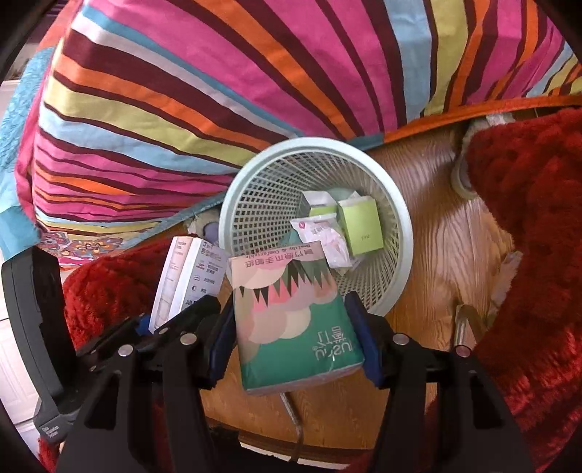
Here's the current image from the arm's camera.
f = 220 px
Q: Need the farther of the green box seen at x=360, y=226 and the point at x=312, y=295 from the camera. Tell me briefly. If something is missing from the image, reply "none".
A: The more distant is the green box seen at x=360, y=226.
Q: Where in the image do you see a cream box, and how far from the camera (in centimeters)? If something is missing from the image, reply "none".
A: x=189, y=277, 13.5 centimetres
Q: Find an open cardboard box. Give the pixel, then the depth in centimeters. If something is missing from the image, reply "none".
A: none
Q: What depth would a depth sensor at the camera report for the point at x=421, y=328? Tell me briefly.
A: The depth is 41.4 centimetres.
